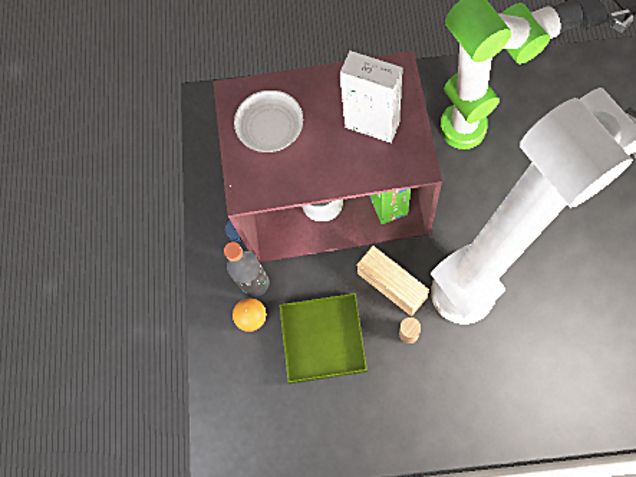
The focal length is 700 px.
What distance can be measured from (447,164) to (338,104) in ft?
1.200

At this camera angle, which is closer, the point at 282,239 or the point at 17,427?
the point at 282,239

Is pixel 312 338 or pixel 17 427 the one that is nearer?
pixel 312 338

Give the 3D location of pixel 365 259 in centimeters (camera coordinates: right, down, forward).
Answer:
(9.4, 4.1, 137.0)

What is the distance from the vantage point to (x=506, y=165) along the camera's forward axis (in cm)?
148.7

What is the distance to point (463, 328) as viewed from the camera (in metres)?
1.387

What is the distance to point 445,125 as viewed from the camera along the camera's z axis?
4.888ft

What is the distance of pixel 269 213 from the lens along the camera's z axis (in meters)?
1.488

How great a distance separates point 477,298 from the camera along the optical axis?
49.81 inches

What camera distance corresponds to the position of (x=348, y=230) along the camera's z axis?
1.461 m

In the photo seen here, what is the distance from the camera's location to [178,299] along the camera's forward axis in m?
2.343

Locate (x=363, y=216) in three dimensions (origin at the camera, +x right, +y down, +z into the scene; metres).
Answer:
(0.097, -0.047, 1.468)

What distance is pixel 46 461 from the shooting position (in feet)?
7.274

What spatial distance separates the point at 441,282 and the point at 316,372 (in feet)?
1.008

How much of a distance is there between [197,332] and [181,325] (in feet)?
2.992

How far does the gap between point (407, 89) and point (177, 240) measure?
1361 mm

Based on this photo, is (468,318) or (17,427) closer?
(468,318)
